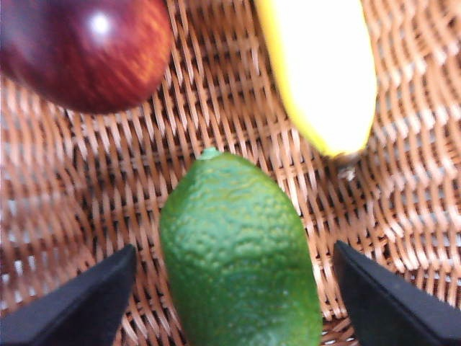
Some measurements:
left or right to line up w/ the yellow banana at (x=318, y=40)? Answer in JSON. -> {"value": "right"}
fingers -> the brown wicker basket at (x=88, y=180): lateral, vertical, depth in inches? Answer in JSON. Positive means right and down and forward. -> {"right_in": -2.8, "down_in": -0.5, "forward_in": 1.5}
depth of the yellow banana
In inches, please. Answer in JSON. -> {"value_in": 4.9}
